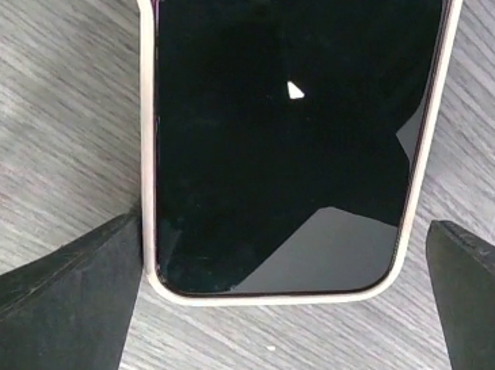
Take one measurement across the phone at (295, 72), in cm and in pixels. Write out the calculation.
Actual span ≈ 7.7 cm
Edges: (140, 72), (446, 72)
Apparent span = 446 - 140 = 306 px
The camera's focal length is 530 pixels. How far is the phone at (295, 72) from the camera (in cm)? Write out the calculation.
Depth = focal length × actual span / apparent span = 530 × 7.7 / 306 = 13.3 cm
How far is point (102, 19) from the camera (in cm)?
12.7
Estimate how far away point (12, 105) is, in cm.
13.1
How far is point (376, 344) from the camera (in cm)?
19.1
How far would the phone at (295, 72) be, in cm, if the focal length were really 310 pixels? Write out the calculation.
Depth = focal length × actual span / apparent span = 310 × 7.7 / 306 = 7.8 cm
